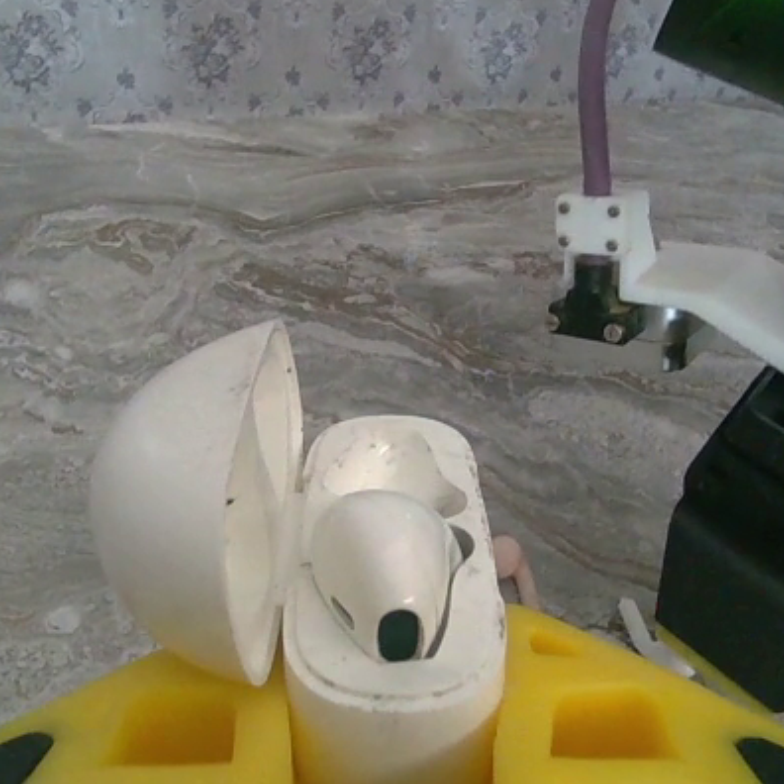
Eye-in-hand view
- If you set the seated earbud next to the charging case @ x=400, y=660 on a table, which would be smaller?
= seated earbud
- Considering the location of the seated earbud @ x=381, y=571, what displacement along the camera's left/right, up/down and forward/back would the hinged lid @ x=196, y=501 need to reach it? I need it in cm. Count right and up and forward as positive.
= (+1.5, -0.7, +0.5)
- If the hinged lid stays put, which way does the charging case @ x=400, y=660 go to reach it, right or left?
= left
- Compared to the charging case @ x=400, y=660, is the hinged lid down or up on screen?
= up
